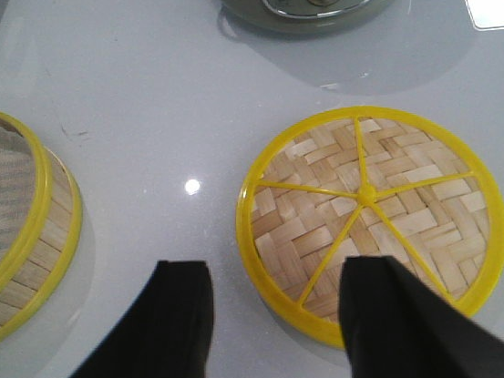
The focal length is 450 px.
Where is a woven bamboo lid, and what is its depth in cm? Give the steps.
Position in the image: (368, 180)
Opposite edges: (240, 252), (498, 188)
Size in pixels = sqrt((498 - 240)**2 + (252 - 188)**2) = 266 px
Physical size ~ 22.2 cm
Depth = focal length * physical size / size in pixels = 450 * 22.2 / 266 = 37.6 cm
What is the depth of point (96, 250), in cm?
41.1
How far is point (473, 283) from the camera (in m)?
0.340
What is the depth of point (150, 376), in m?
0.072
